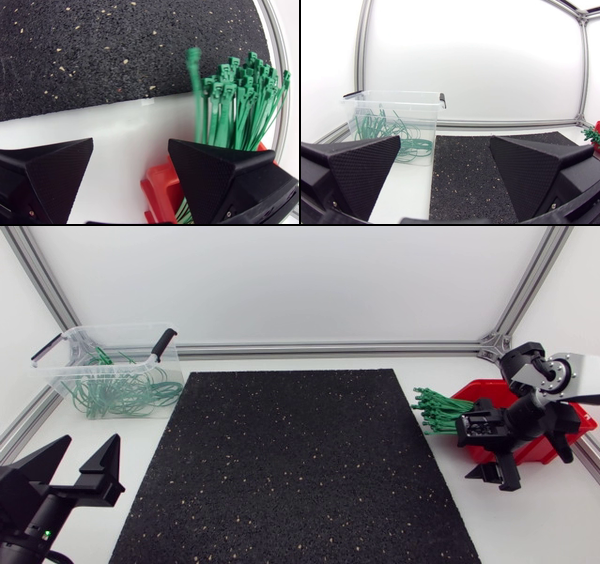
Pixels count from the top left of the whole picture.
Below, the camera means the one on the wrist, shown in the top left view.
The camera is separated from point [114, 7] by 12 centimetres.
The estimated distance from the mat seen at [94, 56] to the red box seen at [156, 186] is 13 centimetres.
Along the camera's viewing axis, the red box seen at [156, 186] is 10 centimetres out.
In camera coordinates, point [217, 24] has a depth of 16 centimetres.
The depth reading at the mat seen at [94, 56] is 12 centimetres.
